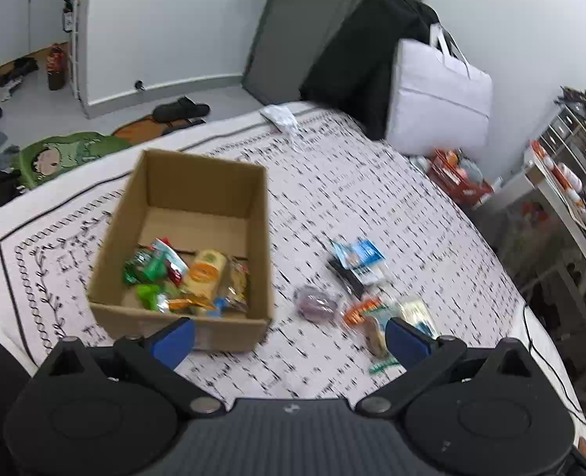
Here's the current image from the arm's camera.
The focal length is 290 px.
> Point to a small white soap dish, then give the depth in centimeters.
I can't answer that: there isn't a small white soap dish in the photo.
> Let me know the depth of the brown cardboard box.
34.6 cm.
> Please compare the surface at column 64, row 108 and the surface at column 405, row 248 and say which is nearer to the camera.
The surface at column 405, row 248.
